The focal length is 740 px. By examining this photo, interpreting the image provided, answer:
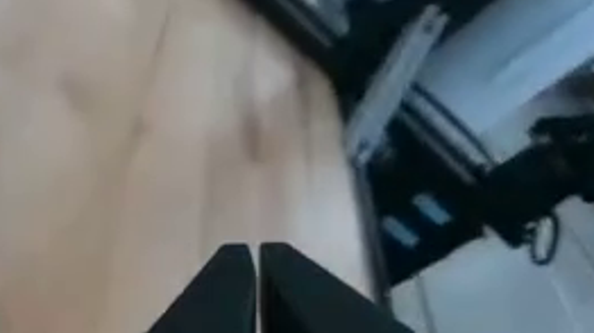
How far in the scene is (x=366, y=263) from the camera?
0.489 metres

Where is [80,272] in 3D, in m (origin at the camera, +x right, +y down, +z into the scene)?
(-0.080, 0.039, 0.263)

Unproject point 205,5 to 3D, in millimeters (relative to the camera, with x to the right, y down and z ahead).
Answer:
(-70, -120, 543)

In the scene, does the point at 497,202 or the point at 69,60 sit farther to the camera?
the point at 497,202

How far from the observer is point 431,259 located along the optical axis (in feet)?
2.406

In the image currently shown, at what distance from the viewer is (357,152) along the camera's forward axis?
0.596 meters

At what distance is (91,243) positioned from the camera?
277 millimetres

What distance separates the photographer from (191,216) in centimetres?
35.0

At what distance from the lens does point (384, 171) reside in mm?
699

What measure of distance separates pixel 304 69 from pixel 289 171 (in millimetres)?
186

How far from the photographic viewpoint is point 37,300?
23.8cm

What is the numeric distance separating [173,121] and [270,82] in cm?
16.7

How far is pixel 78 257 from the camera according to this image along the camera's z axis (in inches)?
10.50

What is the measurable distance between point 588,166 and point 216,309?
0.640 m

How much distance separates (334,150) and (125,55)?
0.220m

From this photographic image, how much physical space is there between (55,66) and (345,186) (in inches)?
10.36

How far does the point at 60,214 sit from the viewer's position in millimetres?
273

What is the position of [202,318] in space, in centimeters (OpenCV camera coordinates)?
(-1.0, 1.6, 7.9)

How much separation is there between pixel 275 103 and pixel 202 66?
0.082 metres
